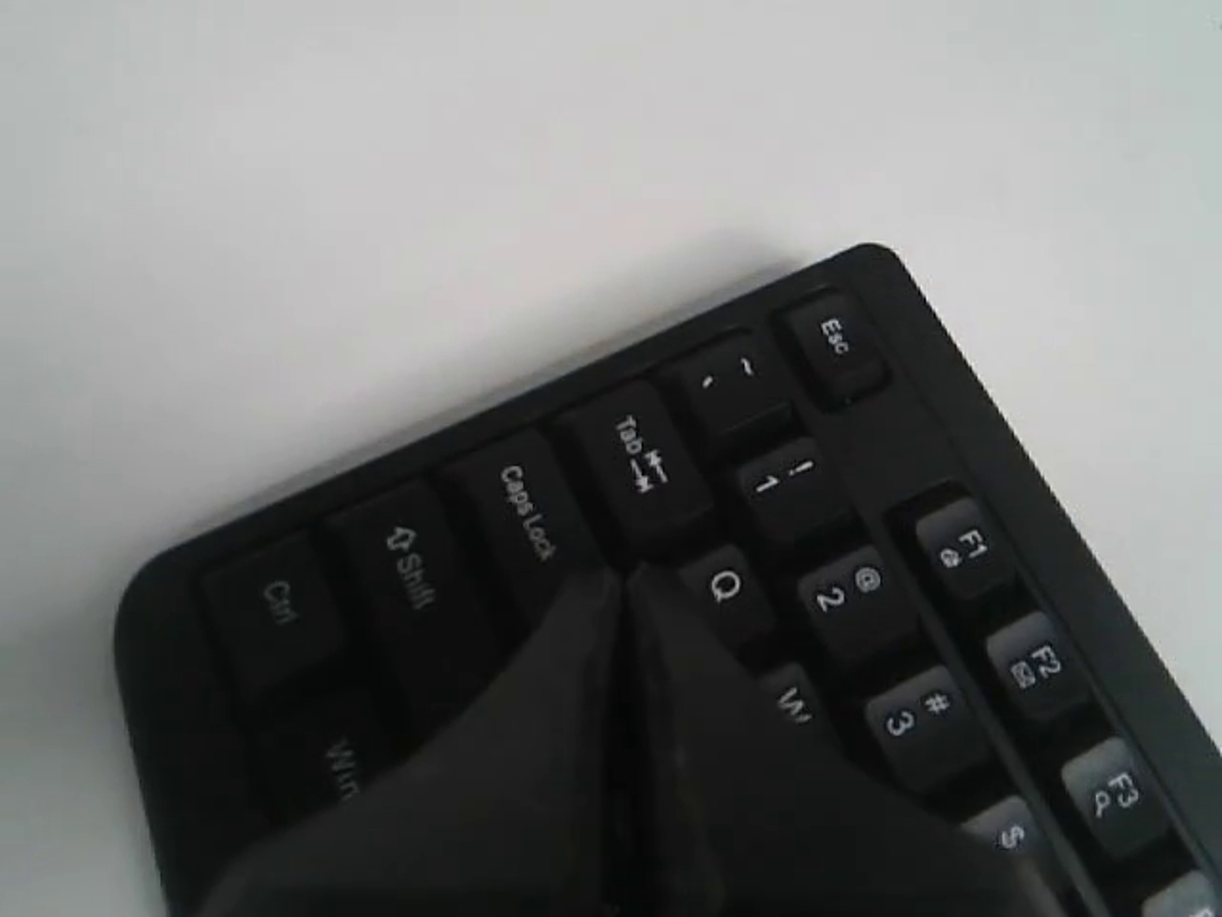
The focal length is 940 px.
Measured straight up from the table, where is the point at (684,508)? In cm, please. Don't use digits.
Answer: two centimetres
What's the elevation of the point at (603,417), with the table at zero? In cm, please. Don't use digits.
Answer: two centimetres
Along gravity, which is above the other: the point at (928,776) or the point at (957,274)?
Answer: the point at (928,776)
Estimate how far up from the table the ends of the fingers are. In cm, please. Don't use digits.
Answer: three centimetres
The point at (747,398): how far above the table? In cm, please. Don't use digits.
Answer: two centimetres
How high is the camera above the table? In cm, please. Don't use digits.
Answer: sixteen centimetres
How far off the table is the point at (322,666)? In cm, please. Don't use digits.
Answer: two centimetres
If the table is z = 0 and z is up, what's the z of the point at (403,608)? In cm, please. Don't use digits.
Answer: two centimetres
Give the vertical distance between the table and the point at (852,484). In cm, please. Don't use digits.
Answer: two centimetres
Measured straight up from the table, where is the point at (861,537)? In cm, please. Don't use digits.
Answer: two centimetres
